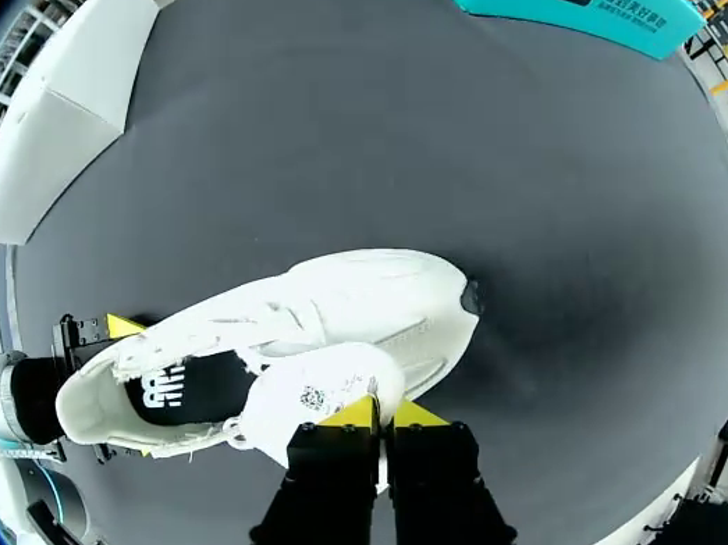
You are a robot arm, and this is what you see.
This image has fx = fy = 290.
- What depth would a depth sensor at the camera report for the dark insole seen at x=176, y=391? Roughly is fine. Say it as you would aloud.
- one hundred sixty-nine millimetres
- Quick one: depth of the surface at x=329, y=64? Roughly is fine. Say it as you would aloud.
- two hundred eight millimetres
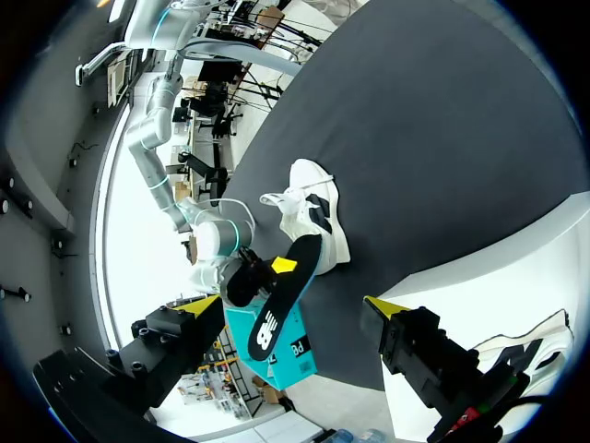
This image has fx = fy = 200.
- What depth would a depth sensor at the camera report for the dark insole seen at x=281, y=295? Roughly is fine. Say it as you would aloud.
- two hundred eighty-nine millimetres
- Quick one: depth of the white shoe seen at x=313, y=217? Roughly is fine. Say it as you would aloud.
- four hundred ten millimetres
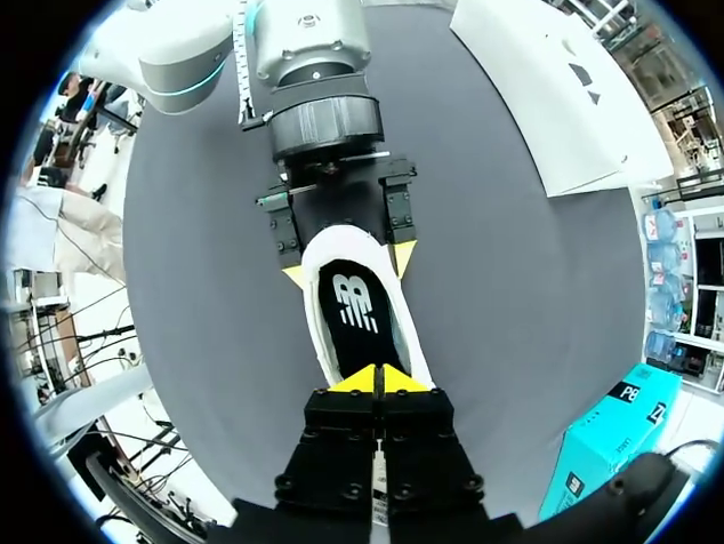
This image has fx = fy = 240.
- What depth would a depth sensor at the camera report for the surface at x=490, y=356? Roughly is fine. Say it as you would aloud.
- two hundred forty-four millimetres
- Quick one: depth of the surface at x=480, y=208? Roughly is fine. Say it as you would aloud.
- two hundred forty-six millimetres
